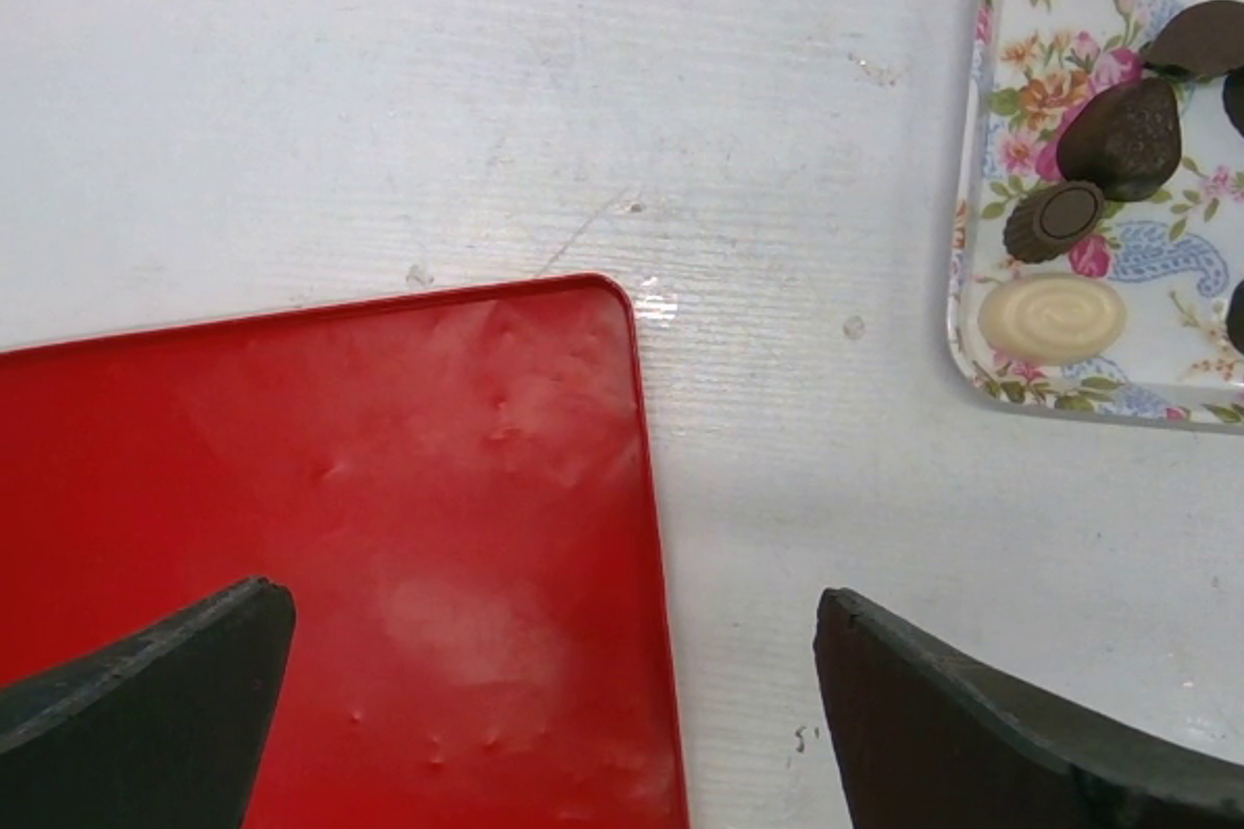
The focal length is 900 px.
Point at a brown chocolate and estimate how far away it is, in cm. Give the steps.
Pixel: (1120, 148)
Edge pixels: (1118, 86), (1118, 198)
Size in pixels = 198 - 86 = 112 px
Physical size ≈ 3.0 cm
Depth = focal length × physical size / size in pixels = 900 × 3.0 / 112 = 24.1 cm
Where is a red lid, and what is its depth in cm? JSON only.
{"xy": [384, 450], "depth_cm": 29.4}
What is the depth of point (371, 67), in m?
0.285
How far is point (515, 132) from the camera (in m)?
0.282
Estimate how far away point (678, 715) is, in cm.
29.2
